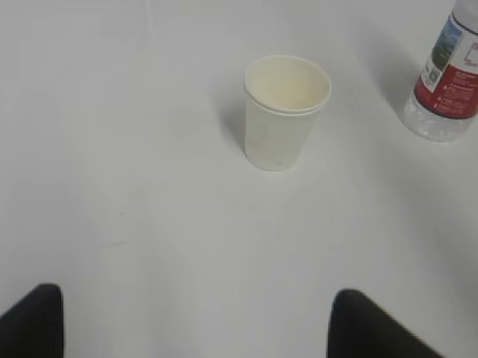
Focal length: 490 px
Side offset from my fingertips to the bottle? Report lengths in millimeters. Number only. Use signs: + is right.
+224
Is the robot's tool lined up with the cup, allowing 40 millimeters of error? Answer yes or no.
No
how far do the fingers have to go forward to get to the cup
Report lengths in millimeters. Number only.
277
How far ahead along the tool axis is the bottle from the TCP? Report lengths in millimeters. Number only.
327
